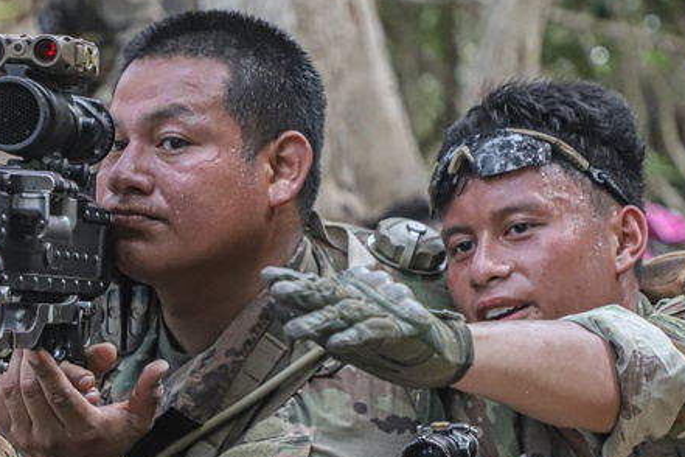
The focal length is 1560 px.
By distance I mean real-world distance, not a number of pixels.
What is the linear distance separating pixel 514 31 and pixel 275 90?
568cm

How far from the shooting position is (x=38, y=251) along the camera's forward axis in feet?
7.58

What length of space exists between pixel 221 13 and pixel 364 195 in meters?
2.74

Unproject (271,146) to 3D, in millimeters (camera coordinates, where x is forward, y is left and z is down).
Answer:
(3068, 141, -160)

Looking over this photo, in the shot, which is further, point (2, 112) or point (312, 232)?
point (312, 232)

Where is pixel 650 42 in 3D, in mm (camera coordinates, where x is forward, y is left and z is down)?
(15248, -2967, -1789)

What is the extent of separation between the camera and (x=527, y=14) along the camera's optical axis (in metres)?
8.62

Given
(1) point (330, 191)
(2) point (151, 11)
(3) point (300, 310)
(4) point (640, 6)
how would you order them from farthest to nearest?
(4) point (640, 6), (2) point (151, 11), (1) point (330, 191), (3) point (300, 310)

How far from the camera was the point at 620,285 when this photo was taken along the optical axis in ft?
9.13

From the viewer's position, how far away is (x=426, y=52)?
17.7 m

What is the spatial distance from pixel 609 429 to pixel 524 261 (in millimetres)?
517

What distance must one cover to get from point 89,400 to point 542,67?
15.0 meters

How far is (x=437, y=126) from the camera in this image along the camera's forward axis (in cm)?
1707

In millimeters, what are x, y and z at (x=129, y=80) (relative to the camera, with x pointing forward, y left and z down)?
(3036, 415, -289)

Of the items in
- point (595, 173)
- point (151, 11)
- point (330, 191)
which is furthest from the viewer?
point (151, 11)

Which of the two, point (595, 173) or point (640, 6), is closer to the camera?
point (595, 173)

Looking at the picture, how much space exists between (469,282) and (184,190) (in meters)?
0.56

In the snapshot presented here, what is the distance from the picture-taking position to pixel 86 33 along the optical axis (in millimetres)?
7862

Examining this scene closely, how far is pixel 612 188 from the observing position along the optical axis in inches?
111

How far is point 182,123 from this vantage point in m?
2.92

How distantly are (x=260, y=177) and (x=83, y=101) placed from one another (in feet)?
2.09

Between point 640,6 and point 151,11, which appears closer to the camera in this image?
point 151,11

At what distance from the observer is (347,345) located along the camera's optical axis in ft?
6.11
